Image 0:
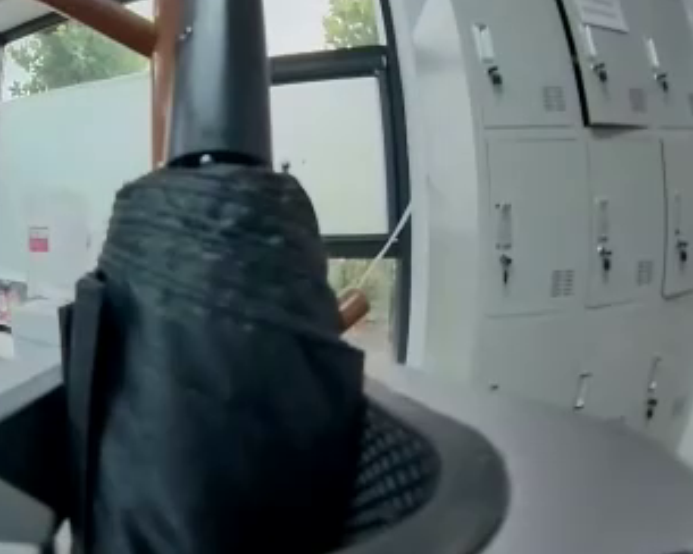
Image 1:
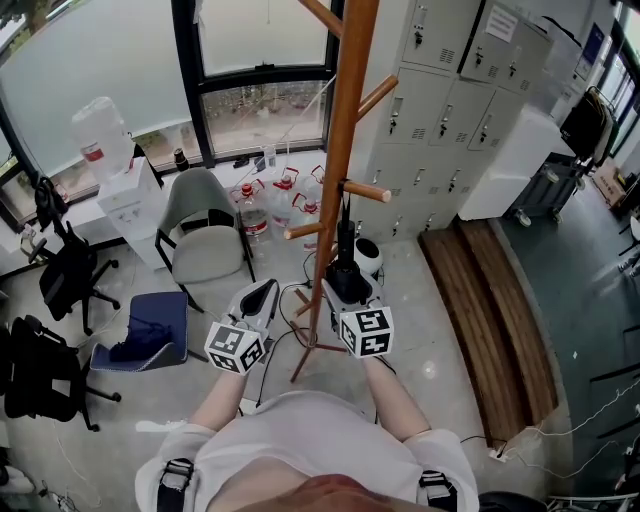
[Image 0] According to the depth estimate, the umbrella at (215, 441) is 0.06 metres from the camera.
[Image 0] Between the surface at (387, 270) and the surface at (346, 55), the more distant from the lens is the surface at (387, 270).
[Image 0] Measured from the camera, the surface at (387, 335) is 1.87 metres away.
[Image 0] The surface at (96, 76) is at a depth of 1.35 metres.
